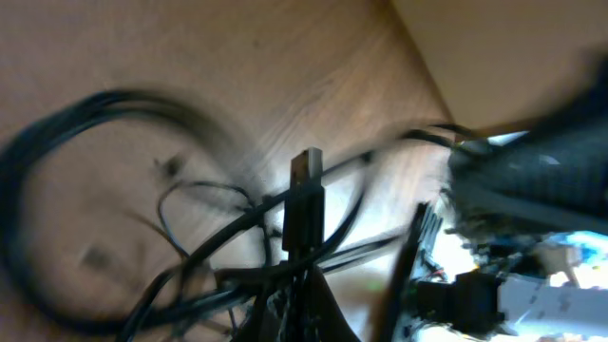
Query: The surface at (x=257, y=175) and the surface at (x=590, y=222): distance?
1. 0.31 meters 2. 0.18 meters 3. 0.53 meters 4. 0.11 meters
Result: 1. 0.31 meters
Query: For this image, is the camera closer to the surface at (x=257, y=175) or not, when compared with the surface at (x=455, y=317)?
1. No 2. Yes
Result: 2. Yes
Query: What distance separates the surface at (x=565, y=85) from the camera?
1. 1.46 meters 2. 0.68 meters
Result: 2. 0.68 meters
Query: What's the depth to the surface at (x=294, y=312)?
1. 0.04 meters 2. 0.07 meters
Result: 2. 0.07 meters
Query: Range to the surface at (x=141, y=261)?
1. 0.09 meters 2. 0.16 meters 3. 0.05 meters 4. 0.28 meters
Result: 4. 0.28 meters
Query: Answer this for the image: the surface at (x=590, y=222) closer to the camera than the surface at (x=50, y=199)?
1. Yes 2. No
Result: 1. Yes
